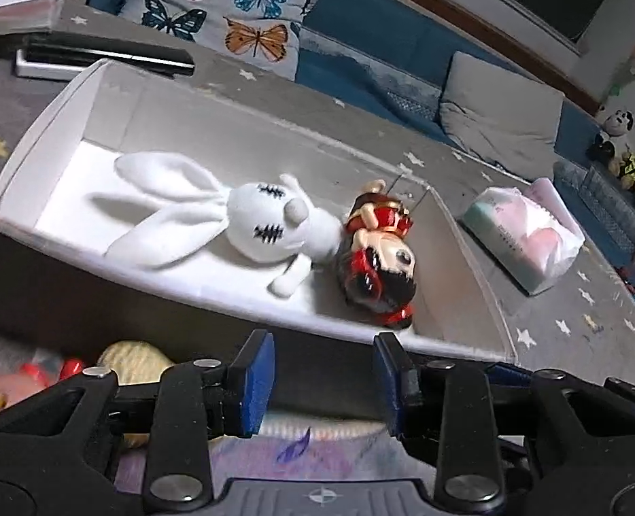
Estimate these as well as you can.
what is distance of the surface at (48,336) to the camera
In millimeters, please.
It's roughly 215 millimeters from the lens.
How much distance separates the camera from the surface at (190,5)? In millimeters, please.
That's 1410 millimeters.
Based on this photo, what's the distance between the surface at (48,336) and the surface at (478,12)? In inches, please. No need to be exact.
Just about 110 inches.
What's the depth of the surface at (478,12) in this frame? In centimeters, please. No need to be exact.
I'd say 243 centimeters.
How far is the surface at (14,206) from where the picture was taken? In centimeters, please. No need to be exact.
Depth: 21 centimeters.
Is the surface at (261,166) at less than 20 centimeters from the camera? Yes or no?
No
